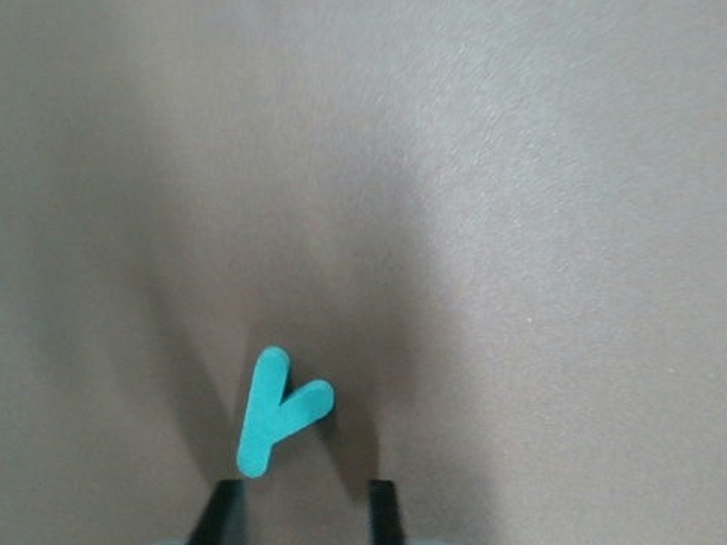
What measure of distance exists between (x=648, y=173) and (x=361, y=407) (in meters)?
0.096

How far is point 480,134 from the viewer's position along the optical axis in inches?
6.01

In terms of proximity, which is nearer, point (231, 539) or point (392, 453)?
point (231, 539)

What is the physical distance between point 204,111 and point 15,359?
8.7cm

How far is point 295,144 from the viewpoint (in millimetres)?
153

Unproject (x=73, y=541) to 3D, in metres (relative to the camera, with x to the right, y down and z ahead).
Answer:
(-0.085, 0.078, 0.165)

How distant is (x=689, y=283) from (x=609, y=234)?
0.98 inches

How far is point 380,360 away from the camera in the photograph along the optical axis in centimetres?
15.8

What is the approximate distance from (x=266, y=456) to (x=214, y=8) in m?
0.117

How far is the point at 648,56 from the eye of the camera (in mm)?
150

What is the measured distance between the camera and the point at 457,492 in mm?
162

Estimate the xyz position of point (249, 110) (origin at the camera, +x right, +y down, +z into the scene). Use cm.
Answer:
(-3.0, -4.2, 15.3)

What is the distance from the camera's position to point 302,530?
16.3cm

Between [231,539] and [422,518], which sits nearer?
[231,539]

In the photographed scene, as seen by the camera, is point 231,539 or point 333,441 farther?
point 333,441

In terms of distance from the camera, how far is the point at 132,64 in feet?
0.498

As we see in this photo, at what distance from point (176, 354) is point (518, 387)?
3.67 inches

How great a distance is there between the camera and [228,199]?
15.5 cm

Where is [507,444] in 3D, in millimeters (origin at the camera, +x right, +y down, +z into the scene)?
(39, 47, 160)

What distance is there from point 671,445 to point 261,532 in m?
0.116

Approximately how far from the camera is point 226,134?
0.503 feet
